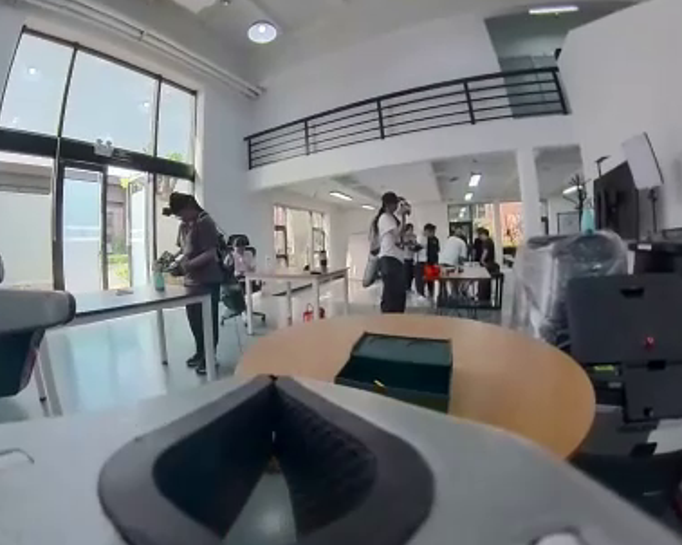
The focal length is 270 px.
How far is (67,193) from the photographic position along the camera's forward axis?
241.9 centimetres

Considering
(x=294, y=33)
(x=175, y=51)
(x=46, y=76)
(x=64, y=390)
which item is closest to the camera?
(x=64, y=390)

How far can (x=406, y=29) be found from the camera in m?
3.929

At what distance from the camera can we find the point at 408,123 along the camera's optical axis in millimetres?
4245

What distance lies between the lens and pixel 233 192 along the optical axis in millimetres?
5042

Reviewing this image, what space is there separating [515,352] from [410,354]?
386 millimetres

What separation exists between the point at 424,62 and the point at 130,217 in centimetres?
568.2

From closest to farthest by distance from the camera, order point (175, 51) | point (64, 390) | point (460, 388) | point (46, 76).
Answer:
point (460, 388) → point (64, 390) → point (46, 76) → point (175, 51)

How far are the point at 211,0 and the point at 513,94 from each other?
16.535 feet

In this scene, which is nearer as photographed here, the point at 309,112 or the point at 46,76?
the point at 46,76

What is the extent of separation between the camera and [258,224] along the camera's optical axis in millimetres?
5791

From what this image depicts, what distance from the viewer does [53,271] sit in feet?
7.699

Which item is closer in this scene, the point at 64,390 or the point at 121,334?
the point at 64,390

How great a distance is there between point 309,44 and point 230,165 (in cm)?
311.6

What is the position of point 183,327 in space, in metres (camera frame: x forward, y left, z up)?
(3.158, 2.011, -0.775)

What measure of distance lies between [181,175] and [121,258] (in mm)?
1841

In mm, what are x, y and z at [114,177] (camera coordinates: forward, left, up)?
(3094, 3436, 1411)

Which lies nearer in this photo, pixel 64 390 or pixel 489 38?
pixel 64 390

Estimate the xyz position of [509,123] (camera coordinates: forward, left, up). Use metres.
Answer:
(3.609, -2.651, 2.113)

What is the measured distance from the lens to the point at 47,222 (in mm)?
2241

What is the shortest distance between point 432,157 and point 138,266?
16.767 ft

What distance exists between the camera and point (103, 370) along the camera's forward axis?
1790 mm

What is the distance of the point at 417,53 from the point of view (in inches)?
156.23
